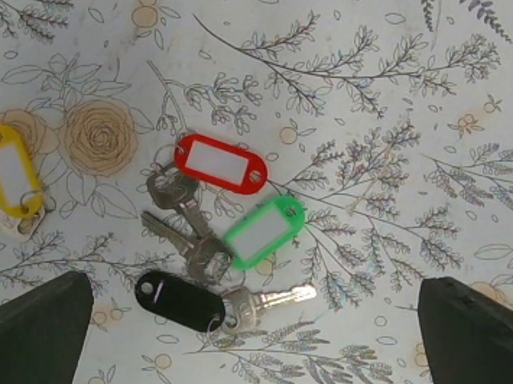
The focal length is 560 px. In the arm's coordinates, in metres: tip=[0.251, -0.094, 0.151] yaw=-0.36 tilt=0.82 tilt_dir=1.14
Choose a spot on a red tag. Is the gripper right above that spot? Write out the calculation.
Red tag: pixel (223, 165)
Going straight down, the gripper lands at: (235, 237)
Error right in the image ≈ -0.007 m
Error up in the image ≈ 0.038 m
Image right, in the arm's axes = (cos(yaw), sin(yaw)) = (cos(-0.36), sin(-0.36)) = (0.936, -0.352)
Image up, in the arm's axes = (-sin(yaw), cos(yaw)) = (0.352, 0.936)
Move = error right · image right + error up · image up = -0.007 · (0.936, -0.352) + 0.038 · (0.352, 0.936) = (0.007, 0.038) m
Target = tip + move = (0.251, -0.094) + (0.007, 0.038) = (0.258, -0.056) m
Distance to move = √(0.007² + 0.038²) = 0.039 m
Lined up (within 0.02 m)? 0.039 ≥ 0.02, so no
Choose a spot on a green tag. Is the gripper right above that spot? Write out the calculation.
Green tag: pixel (263, 230)
Going straight down, the gripper lands at: (235, 237)
Error right in the image ≈ 0.013 m
Error up in the image ≈ 0.004 m
Image right, in the arm's axes = (cos(yaw), sin(yaw)) = (cos(-0.36), sin(-0.36)) = (0.936, -0.352)
Image up, in the arm's axes = (-sin(yaw), cos(yaw)) = (0.352, 0.936)
Move = error right · image right + error up · image up = 0.013 · (0.936, -0.352) + 0.004 · (0.352, 0.936) = (0.014, -0.001) m
Target = tip + move = (0.251, -0.094) + (0.014, -0.001) = (0.265, -0.095) m
Distance to move = √(0.014² + (-0.001)²) = 0.014 m
Lined up (within 0.02 m)? 0.014 < 0.02, so yes
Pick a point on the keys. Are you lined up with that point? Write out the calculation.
Keys: pixel (210, 257)
Going straight down, the gripper lands at: (235, 237)
Error right in the image ≈ -0.013 m
Error up in the image ≈ -0.010 m
Image right, in the arm's axes = (cos(yaw), sin(yaw)) = (cos(-0.36), sin(-0.36)) = (0.936, -0.352)
Image up, in the arm's axes = (-sin(yaw), cos(yaw)) = (0.352, 0.936)
Move = error right · image right + error up · image up = -0.013 · (0.936, -0.352) + (-0.010) · (0.352, 0.936) = (-0.016, -0.005) m
Target = tip + move = (0.251, -0.094) + (-0.016, -0.005) = (0.235, -0.099) m
Distance to move = √((-0.016)² + (-0.005)²) = 0.017 m
Lined up (within 0.02 m)? 0.017 < 0.02, so yes
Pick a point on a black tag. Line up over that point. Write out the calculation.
Black tag: pixel (179, 298)
Going straight down, the gripper lands at: (235, 237)
Error right in the image ≈ -0.029 m
Error up in the image ≈ -0.030 m
Image right, in the arm's axes = (cos(yaw), sin(yaw)) = (cos(-0.36), sin(-0.36)) = (0.936, -0.352)
Image up, in the arm's axes = (-sin(yaw), cos(yaw)) = (0.352, 0.936)
Move = error right · image right + error up · image up = -0.029 · (0.936, -0.352) + (-0.030) · (0.352, 0.936) = (-0.038, -0.018) m
Target = tip + move = (0.251, -0.094) + (-0.038, -0.018) = (0.213, -0.112) m
Distance to move = √((-0.038)² + (-0.018)²) = 0.042 m
Already lined up (within 0.02 m)? 0.042 ≥ 0.02, so no
